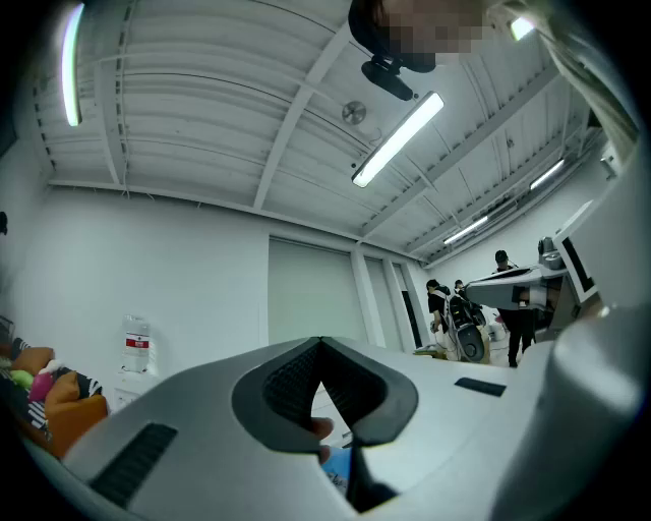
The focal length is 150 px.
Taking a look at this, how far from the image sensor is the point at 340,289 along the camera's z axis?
7.312 feet

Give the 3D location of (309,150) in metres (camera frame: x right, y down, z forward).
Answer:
(-0.129, -1.045, 1.257)

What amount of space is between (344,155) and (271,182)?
2.656ft

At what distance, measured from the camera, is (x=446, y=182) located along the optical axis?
1732 millimetres

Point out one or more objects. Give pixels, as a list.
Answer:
- white wall (154, 266)

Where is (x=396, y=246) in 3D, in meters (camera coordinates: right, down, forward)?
(1.572, -0.316, 3.139)

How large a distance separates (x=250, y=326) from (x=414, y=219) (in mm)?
2853

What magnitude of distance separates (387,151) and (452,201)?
190.9 centimetres

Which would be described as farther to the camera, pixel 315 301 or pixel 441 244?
pixel 441 244

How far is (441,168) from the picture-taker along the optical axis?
1.463m

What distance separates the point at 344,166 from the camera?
1463mm

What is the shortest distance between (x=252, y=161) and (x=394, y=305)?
3110 millimetres

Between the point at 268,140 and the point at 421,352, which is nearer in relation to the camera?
the point at 268,140

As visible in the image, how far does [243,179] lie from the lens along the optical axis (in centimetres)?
138.3

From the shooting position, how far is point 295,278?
189.9 centimetres

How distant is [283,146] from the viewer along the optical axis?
1.098m

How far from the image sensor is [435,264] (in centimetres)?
374.1
